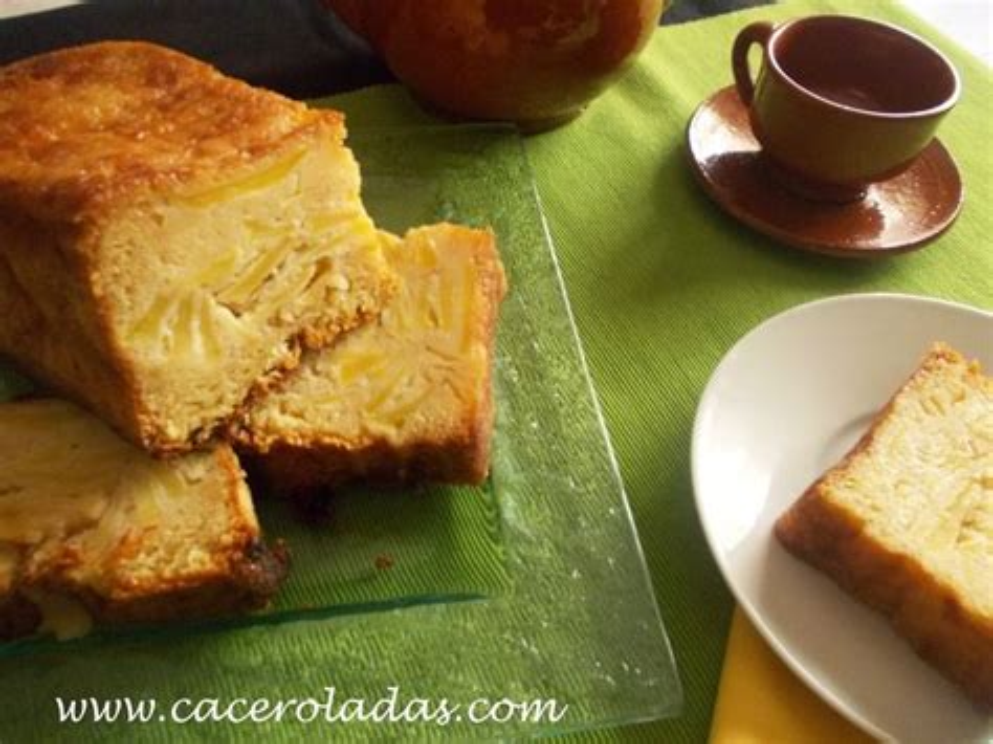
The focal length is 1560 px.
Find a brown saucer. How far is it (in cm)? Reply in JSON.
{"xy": [818, 221], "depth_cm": 71.0}
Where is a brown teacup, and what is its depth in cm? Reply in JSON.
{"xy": [841, 101], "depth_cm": 71.4}
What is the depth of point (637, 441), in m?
0.628
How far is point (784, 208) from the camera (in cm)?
71.6
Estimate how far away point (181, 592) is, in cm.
53.3
